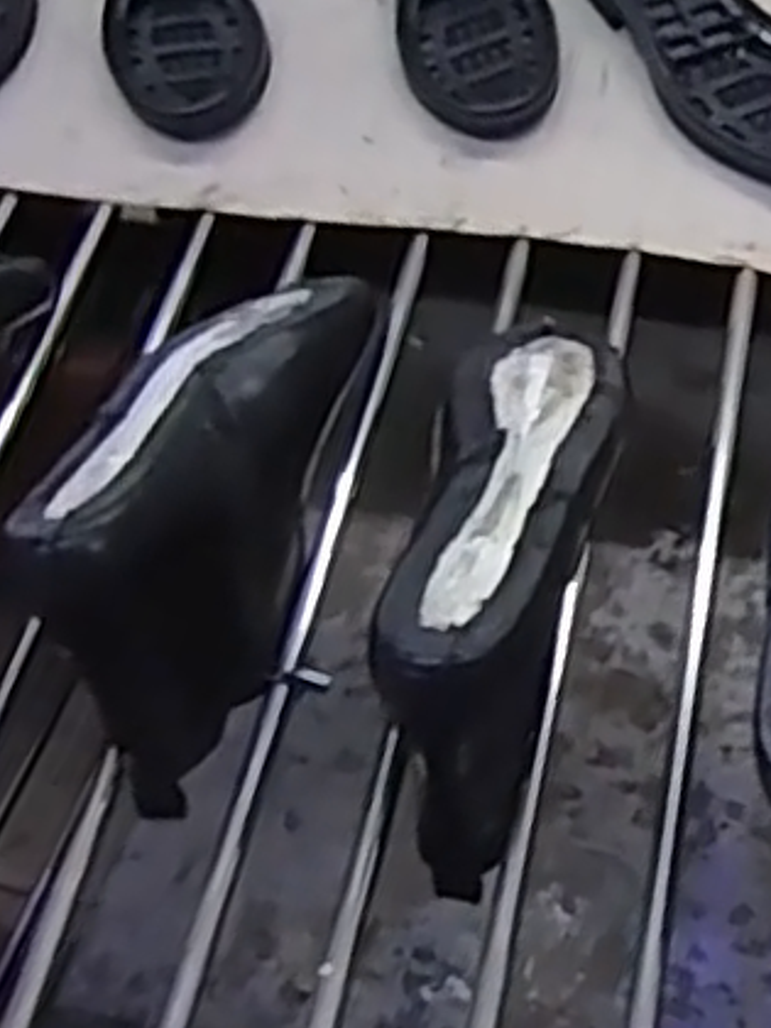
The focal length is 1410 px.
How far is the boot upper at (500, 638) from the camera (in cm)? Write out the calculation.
Edge pixels: (589, 329), (437, 890)
True size ≈ 23.9 cm
Apparent size = √((589 - 437)² + (890 - 329)²) = 581 px
Depth = focal length × true size / apparent size = 1410 × 23.9 / 581 = 58.0 cm
